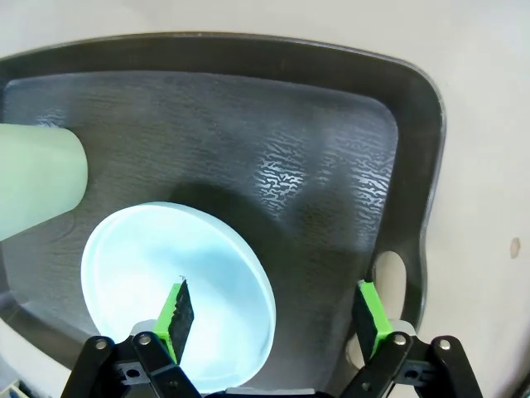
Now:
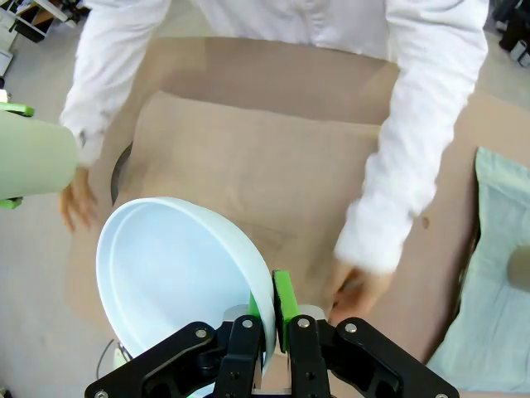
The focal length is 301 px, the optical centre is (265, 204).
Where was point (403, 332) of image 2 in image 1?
out of view
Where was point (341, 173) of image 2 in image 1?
[348, 155]
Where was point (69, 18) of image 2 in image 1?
out of view
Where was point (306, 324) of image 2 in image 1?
on the gripper
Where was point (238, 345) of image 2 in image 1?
on the gripper
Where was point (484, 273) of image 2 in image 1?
out of view
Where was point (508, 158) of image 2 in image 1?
out of view
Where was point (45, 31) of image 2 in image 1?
out of view
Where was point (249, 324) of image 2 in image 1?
on the gripper
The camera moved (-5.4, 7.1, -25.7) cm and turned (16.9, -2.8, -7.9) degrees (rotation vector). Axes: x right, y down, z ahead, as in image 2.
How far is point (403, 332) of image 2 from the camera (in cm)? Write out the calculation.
Same point in image 1: out of view, so can't triangulate
Depth ≈ 37.6 cm
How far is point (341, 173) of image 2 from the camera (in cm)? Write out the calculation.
Same point in image 1: (348, 155)
Lens distortion: small
Without the rotation = (348, 155) rotated by (-16.9, 2.8, 7.9) degrees = (364, 257)
Shift in y = 257 - 173 = 84 px
Pixels from centre = 257 - 204 = 53 px
Depth = (focal length × move down - pixels from centre × move ahead) / shift = (301 × 7.1 - 53 × (-25.7)) / 84 = (2137.1 - (-1362.1)) / 84 = 3499.2 / 84 = 41.7 cm
